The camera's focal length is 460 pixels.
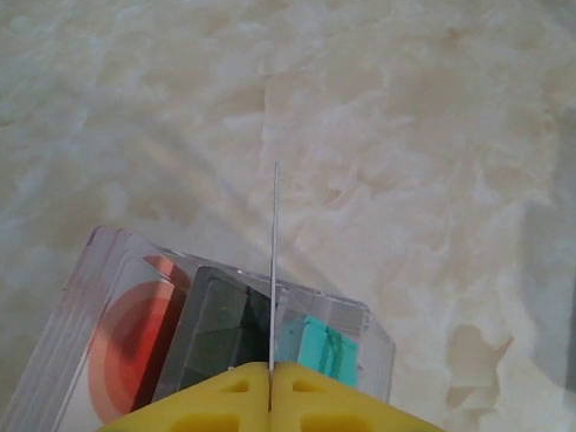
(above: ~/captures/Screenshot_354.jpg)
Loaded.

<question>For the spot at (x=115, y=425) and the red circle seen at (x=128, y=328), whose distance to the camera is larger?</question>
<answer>Looks like the red circle seen at (x=128, y=328).</answer>
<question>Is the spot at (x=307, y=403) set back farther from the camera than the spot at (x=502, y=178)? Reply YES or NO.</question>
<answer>NO</answer>
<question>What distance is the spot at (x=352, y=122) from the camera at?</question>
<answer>28 cm or so.</answer>
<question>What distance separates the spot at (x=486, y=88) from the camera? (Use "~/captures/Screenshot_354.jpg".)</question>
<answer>It's roughly 29 cm from the lens.</answer>
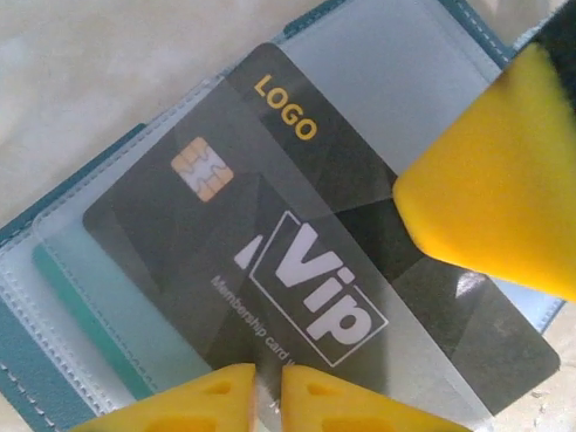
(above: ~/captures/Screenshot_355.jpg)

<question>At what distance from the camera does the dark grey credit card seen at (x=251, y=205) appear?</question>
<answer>Around 10 cm.</answer>
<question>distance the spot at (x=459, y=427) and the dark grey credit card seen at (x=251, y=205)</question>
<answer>Estimated: 6 cm.</answer>
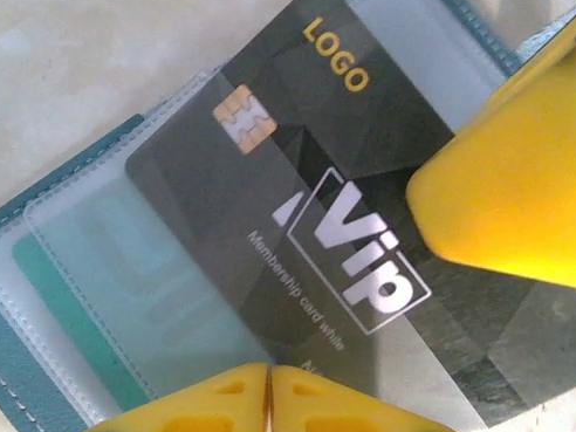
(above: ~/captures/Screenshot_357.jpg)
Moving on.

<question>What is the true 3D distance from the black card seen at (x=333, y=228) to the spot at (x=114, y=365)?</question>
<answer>About 5 cm.</answer>
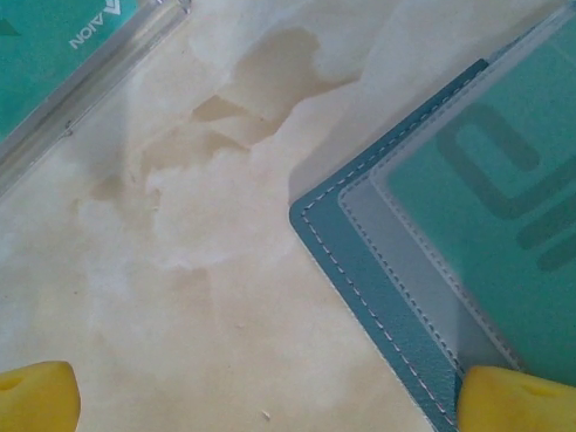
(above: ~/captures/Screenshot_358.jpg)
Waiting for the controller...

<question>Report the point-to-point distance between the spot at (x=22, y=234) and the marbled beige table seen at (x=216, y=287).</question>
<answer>About 6 cm.</answer>
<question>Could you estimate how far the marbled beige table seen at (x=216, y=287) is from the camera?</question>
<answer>Approximately 11 cm.</answer>
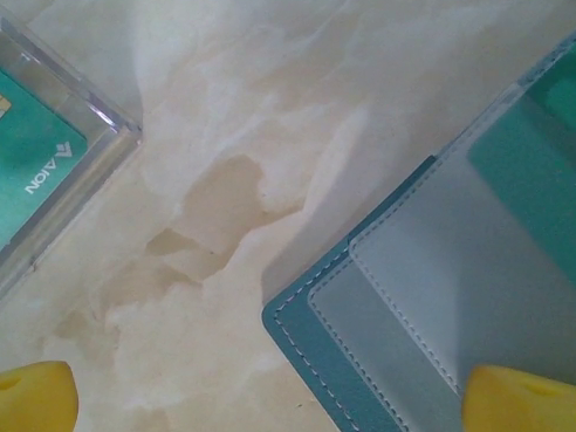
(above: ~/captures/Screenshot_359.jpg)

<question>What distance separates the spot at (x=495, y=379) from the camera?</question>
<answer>I'd estimate 8 cm.</answer>
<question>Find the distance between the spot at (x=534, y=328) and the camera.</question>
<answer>Maybe 9 cm.</answer>
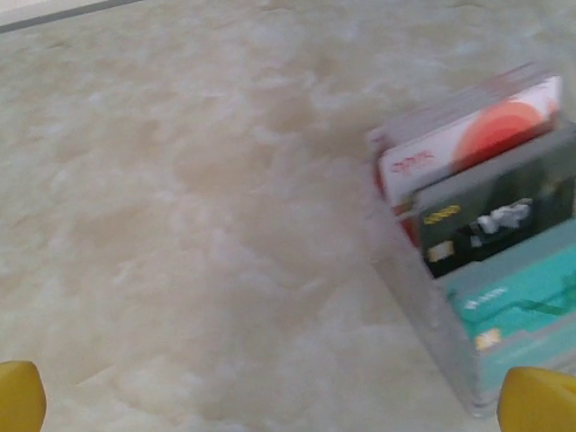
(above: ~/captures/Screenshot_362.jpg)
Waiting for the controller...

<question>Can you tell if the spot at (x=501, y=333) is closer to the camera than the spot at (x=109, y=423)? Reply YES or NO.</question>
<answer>YES</answer>
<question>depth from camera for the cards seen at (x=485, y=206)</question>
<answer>Looks like 21 cm.</answer>
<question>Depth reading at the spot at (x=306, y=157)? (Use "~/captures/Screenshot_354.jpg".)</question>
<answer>It's about 27 cm away.</answer>
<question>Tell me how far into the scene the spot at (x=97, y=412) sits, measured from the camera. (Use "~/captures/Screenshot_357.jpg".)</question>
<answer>The camera is 9 cm from the spot at (x=97, y=412).</answer>
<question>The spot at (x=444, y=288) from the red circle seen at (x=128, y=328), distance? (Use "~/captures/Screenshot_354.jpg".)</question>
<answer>Estimated: 15 cm.</answer>
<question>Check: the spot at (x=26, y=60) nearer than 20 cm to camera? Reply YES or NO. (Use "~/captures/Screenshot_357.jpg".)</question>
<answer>YES</answer>
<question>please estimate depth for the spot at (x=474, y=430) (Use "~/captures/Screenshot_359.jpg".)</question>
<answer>9 cm or so.</answer>
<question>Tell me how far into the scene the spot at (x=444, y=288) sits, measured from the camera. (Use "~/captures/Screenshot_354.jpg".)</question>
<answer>It's 23 cm away.</answer>
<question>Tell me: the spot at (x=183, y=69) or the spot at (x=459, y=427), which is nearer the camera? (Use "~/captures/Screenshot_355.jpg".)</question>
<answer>The spot at (x=459, y=427) is closest.</answer>
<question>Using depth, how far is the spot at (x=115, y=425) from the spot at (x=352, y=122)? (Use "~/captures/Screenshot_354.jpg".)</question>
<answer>That's roughly 24 cm.</answer>
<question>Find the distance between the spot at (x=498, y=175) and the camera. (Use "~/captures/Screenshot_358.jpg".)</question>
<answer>The spot at (x=498, y=175) sits about 11 cm away.</answer>
